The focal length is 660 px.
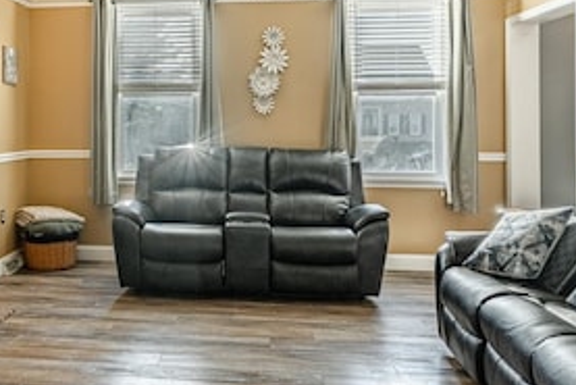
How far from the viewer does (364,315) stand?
15.5 feet

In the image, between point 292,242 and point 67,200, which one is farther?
point 67,200

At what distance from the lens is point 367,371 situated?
368 centimetres

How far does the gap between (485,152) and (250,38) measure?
2248 mm

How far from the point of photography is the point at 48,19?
5.76 meters

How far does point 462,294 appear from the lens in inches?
140

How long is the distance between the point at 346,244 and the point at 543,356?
7.77ft

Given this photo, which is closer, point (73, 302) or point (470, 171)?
point (73, 302)

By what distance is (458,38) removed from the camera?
5847 mm

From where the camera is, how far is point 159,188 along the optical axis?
5.40 metres

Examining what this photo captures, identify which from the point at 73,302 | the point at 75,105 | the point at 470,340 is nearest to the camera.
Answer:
the point at 470,340

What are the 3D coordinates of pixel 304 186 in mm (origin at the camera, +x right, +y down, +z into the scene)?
(105, -63, 5475)

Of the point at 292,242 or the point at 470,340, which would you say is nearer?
the point at 470,340

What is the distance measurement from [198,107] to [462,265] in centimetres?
282

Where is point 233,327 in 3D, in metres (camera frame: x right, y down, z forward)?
(-0.37, 0.85, 4.30)

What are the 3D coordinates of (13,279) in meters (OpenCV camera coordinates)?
(-2.24, 0.72, 5.14)

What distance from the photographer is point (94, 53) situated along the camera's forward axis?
568cm

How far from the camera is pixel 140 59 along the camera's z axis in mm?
5854

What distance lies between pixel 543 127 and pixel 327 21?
6.67 ft

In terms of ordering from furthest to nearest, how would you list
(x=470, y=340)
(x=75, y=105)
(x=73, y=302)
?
(x=75, y=105) > (x=73, y=302) > (x=470, y=340)

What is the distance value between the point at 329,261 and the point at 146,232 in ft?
4.46

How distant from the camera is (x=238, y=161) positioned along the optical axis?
5502 millimetres

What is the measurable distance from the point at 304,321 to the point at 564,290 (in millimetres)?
1615
